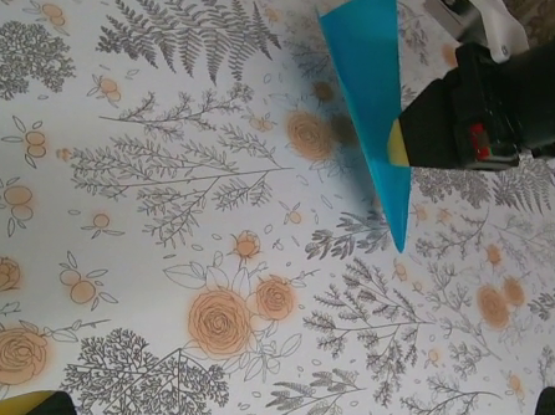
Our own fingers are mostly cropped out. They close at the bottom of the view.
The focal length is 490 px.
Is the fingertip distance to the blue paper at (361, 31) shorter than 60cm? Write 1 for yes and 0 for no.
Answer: 1
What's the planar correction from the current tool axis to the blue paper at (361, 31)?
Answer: right by 4.7cm, then up by 5.1cm
